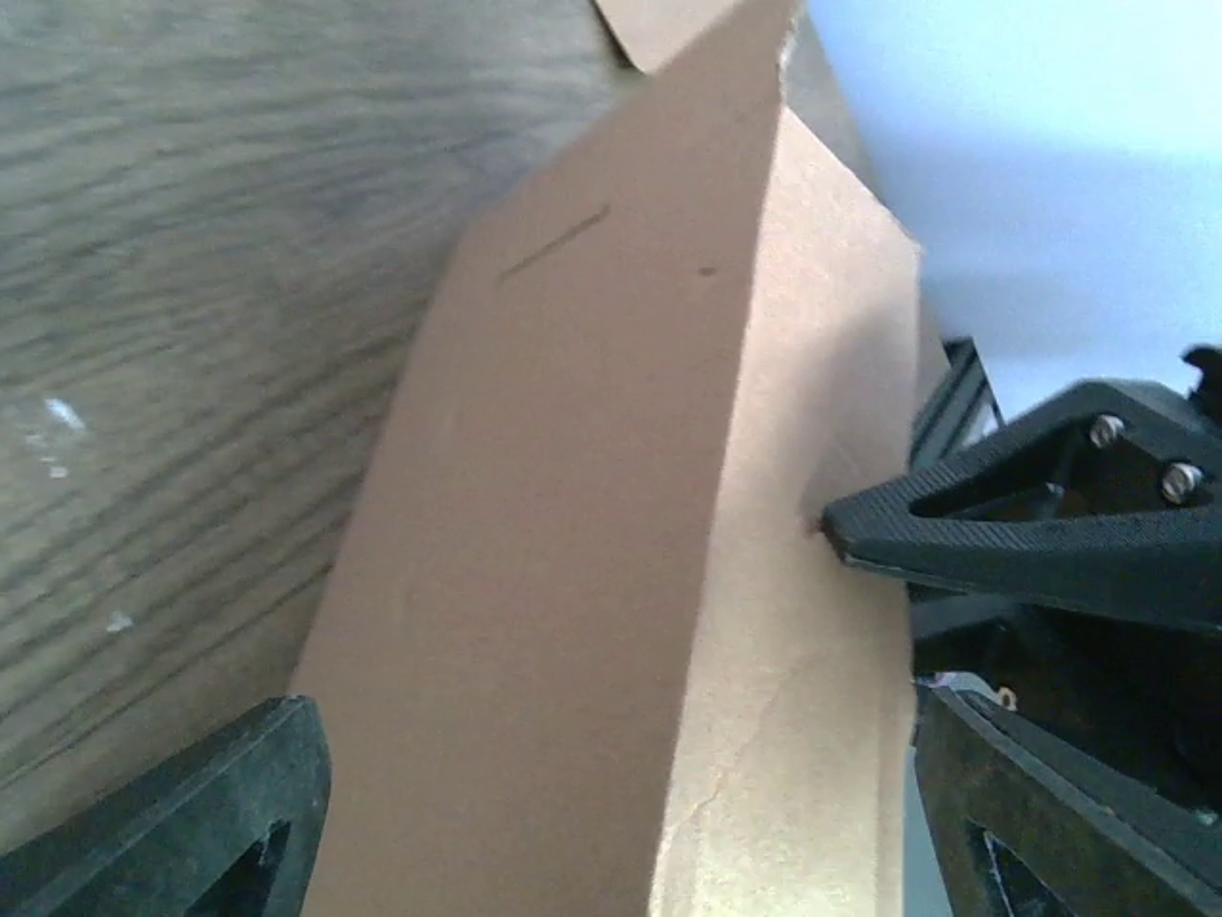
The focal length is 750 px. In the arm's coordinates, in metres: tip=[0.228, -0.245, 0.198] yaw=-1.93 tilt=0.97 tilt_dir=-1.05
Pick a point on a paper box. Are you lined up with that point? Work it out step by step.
Paper box: at (613, 692)
Spot straight below the gripper: (208, 694)
Offset right in the image: about 0.024 m
Offset up in the image: about 0.004 m
Image right, in the arm's axes = (cos(yaw), sin(yaw)) = (cos(-1.93), sin(-1.93)) = (-0.352, -0.936)
Image up, in the arm's axes = (-sin(yaw), cos(yaw)) = (0.936, -0.352)
Move = offset right * image right + offset up * image up = 0.024 * (-0.352, -0.936) + 0.004 * (0.936, -0.352) = (-0.005, -0.024) m
Goal = tip + move = (0.228, -0.245) + (-0.005, -0.024) = (0.223, -0.269) m
Length of the move = sqrt((-0.005)^2 + (-0.024)^2) = 0.025 m
Lined up (within 0.02 m)? 0.025 >= 0.02, so no
